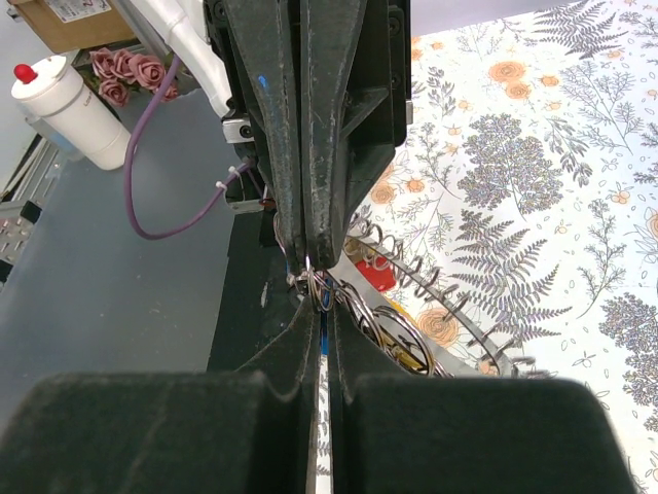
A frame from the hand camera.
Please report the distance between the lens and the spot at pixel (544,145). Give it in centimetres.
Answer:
It's 45.3 cm away.
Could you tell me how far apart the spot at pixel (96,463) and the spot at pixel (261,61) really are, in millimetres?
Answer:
~106 mm
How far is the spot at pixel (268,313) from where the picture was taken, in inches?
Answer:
The camera is 17.5 in from the spot at pixel (268,313).
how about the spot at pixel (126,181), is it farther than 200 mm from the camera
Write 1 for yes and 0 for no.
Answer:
1
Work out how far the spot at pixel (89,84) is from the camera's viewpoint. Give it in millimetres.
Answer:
It's 741 mm away.
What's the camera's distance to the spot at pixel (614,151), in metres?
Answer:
It's about 0.424 m away.
